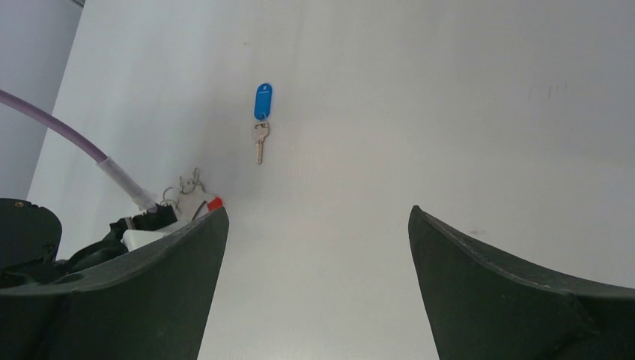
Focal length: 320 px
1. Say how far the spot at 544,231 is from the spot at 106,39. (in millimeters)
The distance is about 728mm.
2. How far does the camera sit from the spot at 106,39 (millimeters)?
Maybe 588mm.
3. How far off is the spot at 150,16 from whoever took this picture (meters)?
Looks like 0.544m.
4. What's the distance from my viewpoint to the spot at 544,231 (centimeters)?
I'd say 25.8cm.
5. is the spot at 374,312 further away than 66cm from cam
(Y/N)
N
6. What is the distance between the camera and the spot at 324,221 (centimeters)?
Maybe 34.0cm.
